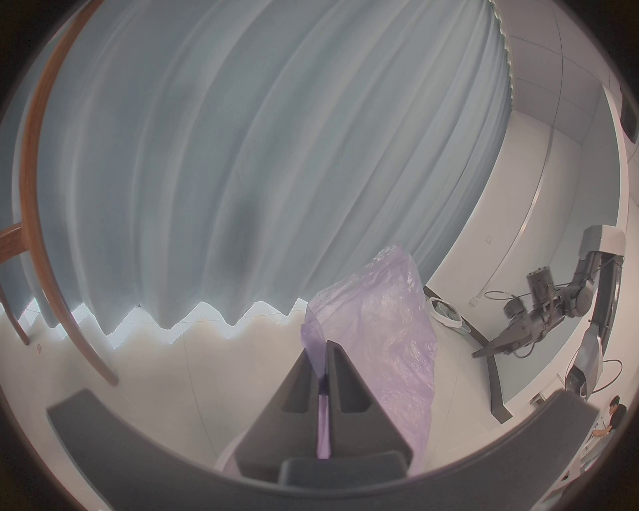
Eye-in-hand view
What's the distance from my viewpoint to pixel (241,336)?
A. 48 centimetres
B. 132 centimetres
C. 80 centimetres
Answer: A
Taking pixel (400,105) as the reference, how far behind it is pixel (292,303) in depth?
A. 32 centimetres
B. 45 centimetres
C. 22 centimetres
D. 16 centimetres
Answer: C
What distance is there between pixel (292,303) and pixel (207,390)?
A. 36 centimetres
B. 18 centimetres
Answer: A
does pixel (173,267) sit further than 20 centimetres away from the lens
A. No
B. Yes
Answer: B
Estimate how far pixel (173,267) lies from pixel (241,336) in the physical scene.
A. 14 centimetres
B. 31 centimetres
Answer: B
